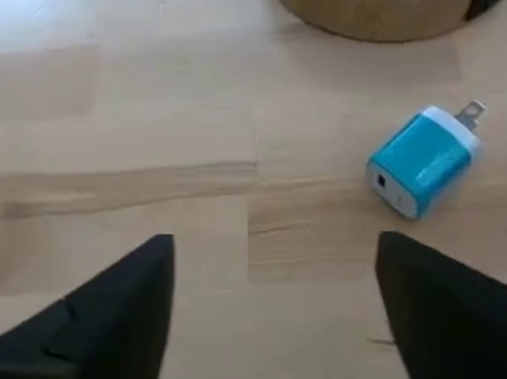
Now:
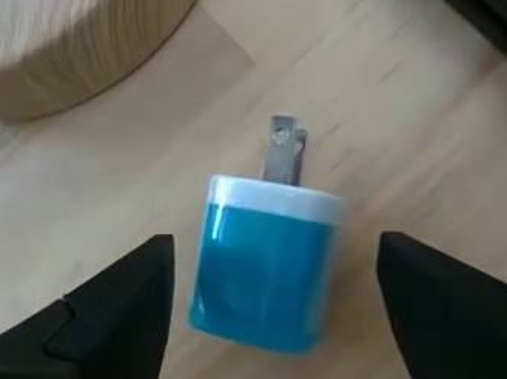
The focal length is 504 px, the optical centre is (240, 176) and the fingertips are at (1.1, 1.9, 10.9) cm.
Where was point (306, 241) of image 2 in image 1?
[457, 157]
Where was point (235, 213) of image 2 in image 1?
[431, 123]
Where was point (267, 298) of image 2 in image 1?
[424, 171]
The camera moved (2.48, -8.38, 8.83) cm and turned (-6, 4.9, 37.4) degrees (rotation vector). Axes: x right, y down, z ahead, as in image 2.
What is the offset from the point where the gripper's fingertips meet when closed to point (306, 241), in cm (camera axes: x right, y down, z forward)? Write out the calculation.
Same point in image 1: (457, 157)
Lens distortion: small
Corrected for the turn = (457, 157) rotated by (6, -4.9, -37.4) degrees = (343, -6)
Parallax in y = -6 − 241 = -247 px
Pixels from centre = -6 − 176 = -182 px
Depth = (focal length × move down − pixels from centre × move ahead) / parallax = (504 × (-8.38) − (-182) × 8.83) / (-247) = (-4223.52 − (-1607.06)) / (-247) = -2616.46 / (-247) = 10.6 cm
Right of the camera = (x − centre x) × depth / focal length = (306 − 240) × 10.6 / 504 = 1.4 cm
Down from the camera = (y − centre y) × depth / focal length = (241 − 176) × 10.6 / 504 = 1.4 cm
From the fingertips = (right, down, depth) − fingertips = (1.4, 1.4, 10.6) − (1.1, 1.9, 10.9) = (0.3, -0.5, -0.3) cm
Would the fingertips close on that exact spot? yes
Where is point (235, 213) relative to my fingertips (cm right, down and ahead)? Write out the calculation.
Same point in image 1: (431, 123)
Lens distortion: small
Corrected for the turn = (431, 123) rotated by (6, -4.9, -37.4) degrees = (303, -19)
Parallax in y = -19 − 213 = -232 px
Pixels from centre = -19 − 176 = -195 px
Depth = (focal length × move down − pixels from centre × move ahead) / parallax = (504 × (-8.38) − (-195) × 8.83) / (-232) = (-4223.52 − (-1721.85)) / (-232) = -2501.67 / (-232) = 10.8 cm
Right of the camera = (x − centre x) × depth / focal length = (235 − 240) × 10.8 / 504 = -0.1 cm
Down from the camera = (y − centre y) × depth / focal length = (213 − 176) × 10.8 / 504 = 0.8 cm
From the fingertips = (right, down, depth) − fingertips = (-0.1, 0.8, 10.8) − (1.1, 1.9, 10.9) = (-1.2, -1.1, -0.1) cm
Would the fingertips close on that exact spot? maybe
